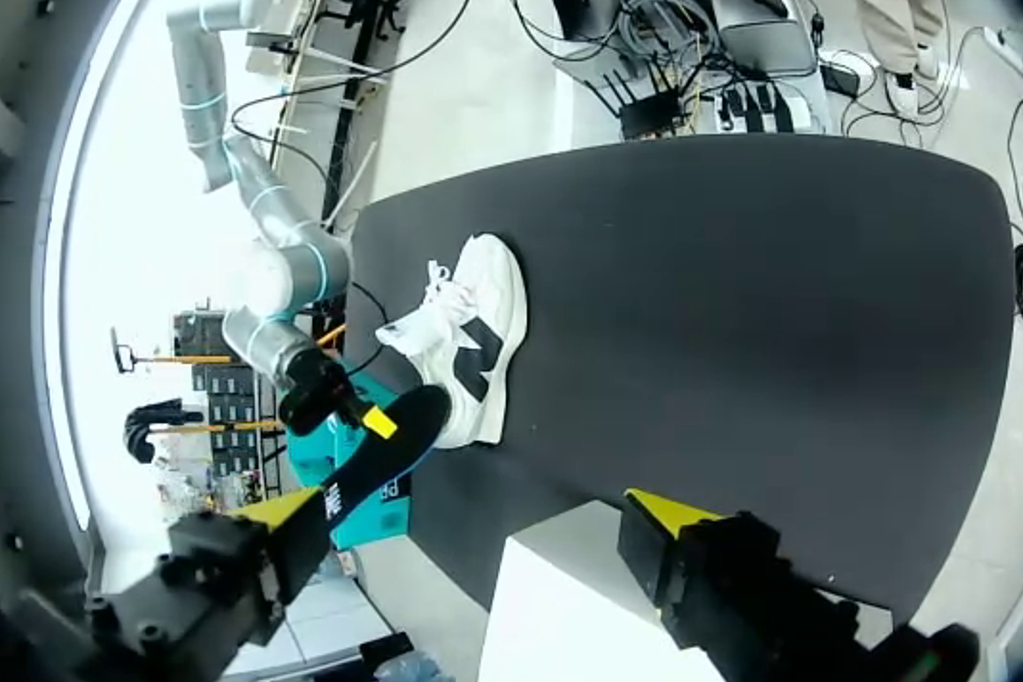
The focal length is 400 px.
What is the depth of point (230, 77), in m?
2.466
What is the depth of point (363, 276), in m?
0.923
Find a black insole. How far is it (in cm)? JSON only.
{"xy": [361, 481], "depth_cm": 45.7}
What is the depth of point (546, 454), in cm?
48.7
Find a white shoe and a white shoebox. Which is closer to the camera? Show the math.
White shoe: pixel (464, 315), depth ≈ 49.7 cm
White shoebox: pixel (585, 681), depth ≈ 25.4 cm
Comparison: 25.4 < 49.7
Closer to the camera: white shoebox
